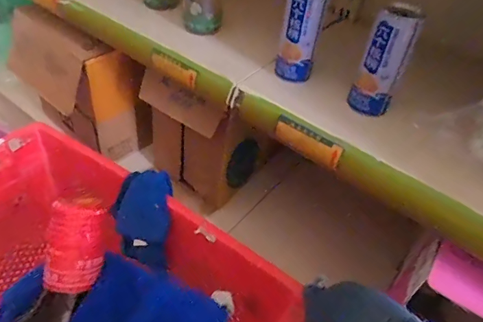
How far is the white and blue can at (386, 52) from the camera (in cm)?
47.2
